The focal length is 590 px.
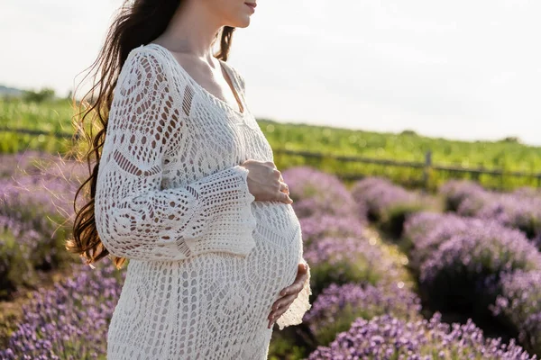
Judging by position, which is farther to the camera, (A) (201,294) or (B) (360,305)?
(B) (360,305)

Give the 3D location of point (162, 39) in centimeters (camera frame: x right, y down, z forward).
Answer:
(-32, -42, 176)

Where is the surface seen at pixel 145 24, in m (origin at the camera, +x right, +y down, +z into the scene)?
(-0.38, -0.47, 1.80)

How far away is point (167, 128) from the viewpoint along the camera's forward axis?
1532 mm

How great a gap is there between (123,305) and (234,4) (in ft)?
3.03

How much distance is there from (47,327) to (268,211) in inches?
75.8

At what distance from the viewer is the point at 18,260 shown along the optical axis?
17.2 feet

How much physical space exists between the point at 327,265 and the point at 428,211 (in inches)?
176

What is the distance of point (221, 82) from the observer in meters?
1.88

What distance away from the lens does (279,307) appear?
1831 millimetres

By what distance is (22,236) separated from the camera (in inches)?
218

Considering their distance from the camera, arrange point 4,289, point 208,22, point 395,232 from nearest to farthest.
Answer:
point 208,22, point 4,289, point 395,232

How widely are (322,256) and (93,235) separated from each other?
3.59 m

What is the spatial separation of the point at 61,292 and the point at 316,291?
7.29ft

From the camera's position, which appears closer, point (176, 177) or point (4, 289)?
point (176, 177)

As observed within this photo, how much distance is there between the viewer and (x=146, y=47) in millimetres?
1585

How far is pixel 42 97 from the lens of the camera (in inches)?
1772

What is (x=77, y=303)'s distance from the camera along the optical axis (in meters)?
3.92

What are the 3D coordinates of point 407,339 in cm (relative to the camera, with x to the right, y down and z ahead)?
(70, 82, 304)

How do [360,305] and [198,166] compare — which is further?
[360,305]

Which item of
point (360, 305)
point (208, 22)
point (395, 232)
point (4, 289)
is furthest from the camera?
point (395, 232)

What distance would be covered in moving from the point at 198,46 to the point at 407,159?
18240mm

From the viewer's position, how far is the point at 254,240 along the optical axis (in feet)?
5.57
